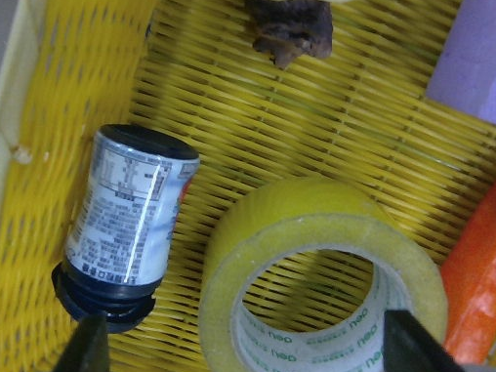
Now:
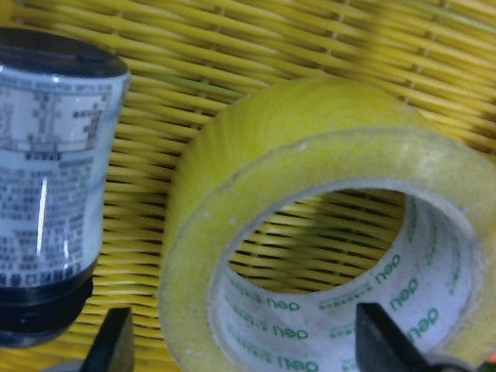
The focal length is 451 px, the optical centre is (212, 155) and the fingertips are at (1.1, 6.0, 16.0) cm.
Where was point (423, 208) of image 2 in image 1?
[381, 272]
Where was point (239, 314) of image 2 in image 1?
[248, 336]
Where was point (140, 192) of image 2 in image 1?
[187, 241]
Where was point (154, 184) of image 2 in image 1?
[198, 236]
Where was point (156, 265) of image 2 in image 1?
[191, 295]
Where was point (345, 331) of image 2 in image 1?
[323, 359]
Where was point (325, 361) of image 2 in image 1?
out of view
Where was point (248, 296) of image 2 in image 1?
[255, 326]
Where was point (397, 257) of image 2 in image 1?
[366, 310]
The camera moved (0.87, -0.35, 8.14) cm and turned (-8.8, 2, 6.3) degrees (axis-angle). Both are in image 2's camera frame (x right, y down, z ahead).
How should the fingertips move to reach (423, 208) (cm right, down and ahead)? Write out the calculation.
In image 1: (381, 272)
Lens distortion: small
With the camera's turn undone = (381, 272) rotated by (8.8, -2, -6.3) degrees = (367, 182)
Disparity in x = 367 − 423 = -56 px
Pixels from centre = 367 − 212 = 155 px
Depth = (focal length × move right − pixels from centre × move ahead) ÷ disparity = (451 × 0.87 − 155 × 8.14) ÷ (-56) = (392.37 − 1261.7) ÷ (-56) = -869.33 ÷ (-56) = 15.5 cm
Right of the camera = (x − centre x) × depth ÷ focal length = (423 − 212) × 15.5 ÷ 451 = 7.3 cm
Down from the camera = (y − centre y) × depth ÷ focal length = (208 − 155) × 15.5 ÷ 451 = 1.8 cm
Offset = (right, down, depth) − fingertips = (7.3, 1.8, 15.5) − (1.1, 6.0, 16.0) = (6.2, -4.2, -0.5) cm
Would closing now pinch that exact spot? no
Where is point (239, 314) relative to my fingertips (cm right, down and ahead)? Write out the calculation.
In image 1: (248, 336)
Lens distortion: small
With the camera's turn undone = (248, 336) rotated by (8.8, -2, -6.3) degrees = (246, 256)
Disparity in y = 256 − 314 = -58 px
Pixels from centre = 256 − 155 = 101 px
Depth = (focal length × move down − pixels from centre × move ahead) ÷ disparity = (451 × (-0.35) − 101 × 8.14) ÷ (-58) = (-157.85 − 822.14) ÷ (-58) = -979.99 ÷ (-58) = 16.9 cm
Right of the camera = (x − centre x) × depth ÷ focal length = (239 − 212) × 16.9 ÷ 451 = 1.0 cm
Down from the camera = (y − centre y) × depth ÷ focal length = (314 − 155) × 16.9 ÷ 451 = 6.0 cm
Offset = (right, down, depth) − fingertips = (1.0, 6.0, 16.9) − (1.1, 6.0, 16.0) = (-0.1, 0.0, 0.9) cm
Would closing now pinch that exact spot? maybe
